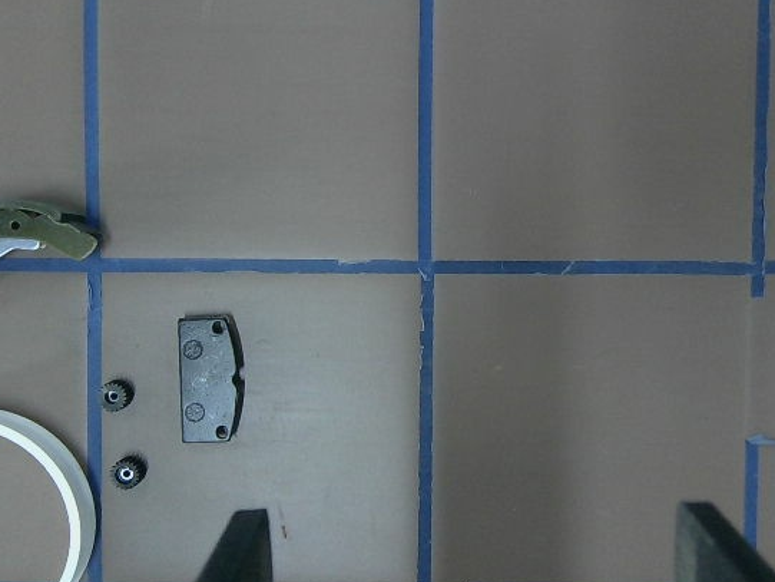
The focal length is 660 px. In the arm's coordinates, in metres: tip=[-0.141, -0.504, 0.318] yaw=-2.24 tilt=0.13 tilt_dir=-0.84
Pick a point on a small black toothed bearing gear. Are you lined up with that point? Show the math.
Small black toothed bearing gear: at (131, 469)
Where the gripper would land: (427, 369)
Gap right in the picture ≈ -0.215 m
Gap up in the picture ≈ -0.067 m
Picture right, in the arm's axes = (cos(yaw), sin(yaw)) = (cos(-2.24), sin(-2.24)) = (-0.620, -0.784)
Picture up, in the arm's axes = (-sin(yaw), cos(yaw)) = (0.784, -0.620)
Move = gap right * picture right + gap up * picture up = -0.215 * (-0.620, -0.784) + (-0.067) * (0.784, -0.620) = (0.081, 0.210) m
Goal = tip + move = (-0.141, -0.504) + (0.081, 0.210) = (-0.060, -0.294) m
Length of the move = sqrt(0.081^2 + 0.210^2) = 0.225 m
Lined up (within 0.02 m)? 0.225 >= 0.02, so no
